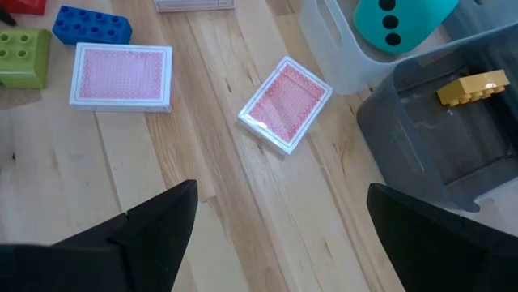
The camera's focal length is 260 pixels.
**What two moves in the plane at right angles to the fingers would put the TCP in line with the blue brick at (83, 25)? In cm, please.**
18.7cm to the left / 7.8cm up

**Along the direction of approach, how far does the teal die at (394, 23) lie ahead of the tips? In cm, please.**
21.4cm

**Compute the depth of the blue brick at (83, 25) in camera coordinates. In cm, please.**
26.2cm

**is the gripper right of the teal die at (394, 23)**
no

